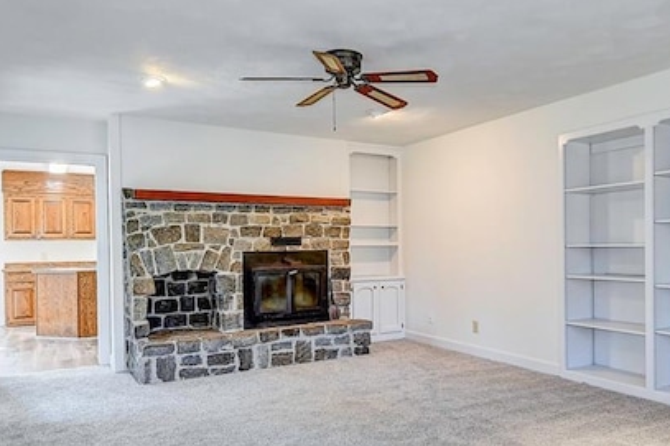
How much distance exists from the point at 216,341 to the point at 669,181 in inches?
162

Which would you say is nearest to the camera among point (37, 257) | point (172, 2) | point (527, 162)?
point (172, 2)

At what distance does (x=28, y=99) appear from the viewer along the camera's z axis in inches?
214

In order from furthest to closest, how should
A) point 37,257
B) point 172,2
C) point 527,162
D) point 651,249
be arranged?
point 37,257, point 527,162, point 651,249, point 172,2

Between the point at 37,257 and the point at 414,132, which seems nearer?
the point at 414,132

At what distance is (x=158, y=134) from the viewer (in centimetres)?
617

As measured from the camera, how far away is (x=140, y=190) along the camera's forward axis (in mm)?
5858

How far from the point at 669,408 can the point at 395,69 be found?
3.10 meters

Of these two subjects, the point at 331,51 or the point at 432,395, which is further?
the point at 432,395

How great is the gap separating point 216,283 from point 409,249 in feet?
7.91

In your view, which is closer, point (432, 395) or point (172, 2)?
point (172, 2)

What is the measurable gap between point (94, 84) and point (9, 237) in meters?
5.89

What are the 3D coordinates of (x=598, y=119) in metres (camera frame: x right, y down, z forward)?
(2.17, -0.85, 4.67)

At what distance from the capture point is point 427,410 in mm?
4107

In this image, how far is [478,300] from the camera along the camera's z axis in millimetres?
6068

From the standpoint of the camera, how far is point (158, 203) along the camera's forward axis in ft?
19.5

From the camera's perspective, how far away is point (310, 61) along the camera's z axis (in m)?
4.10

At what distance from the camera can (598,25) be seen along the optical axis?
3.32m

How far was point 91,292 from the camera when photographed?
8.38 metres

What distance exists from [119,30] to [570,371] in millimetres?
4250

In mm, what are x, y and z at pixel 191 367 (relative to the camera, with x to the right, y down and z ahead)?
(-1279, 1319, 5500)

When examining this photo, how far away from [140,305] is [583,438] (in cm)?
414

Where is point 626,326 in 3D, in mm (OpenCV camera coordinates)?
(2374, 844, 4546)
